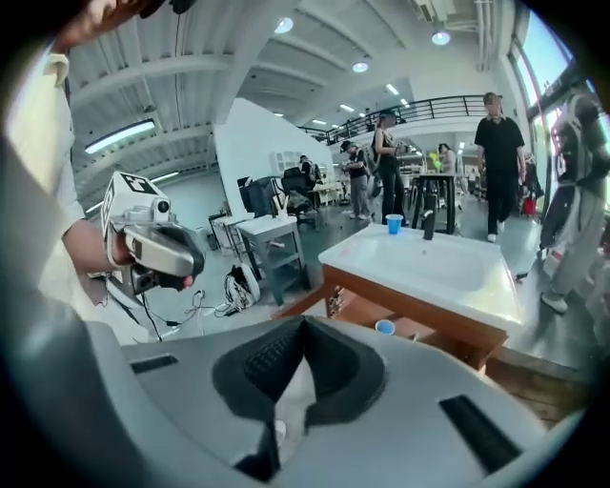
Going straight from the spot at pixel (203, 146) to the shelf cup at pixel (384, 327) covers 16 feet.
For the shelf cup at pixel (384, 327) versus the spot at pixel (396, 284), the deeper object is the shelf cup at pixel (384, 327).
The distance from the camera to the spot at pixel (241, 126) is 8 feet.
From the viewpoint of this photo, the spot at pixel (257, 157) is 10 feet away.
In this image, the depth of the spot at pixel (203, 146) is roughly 10 feet.
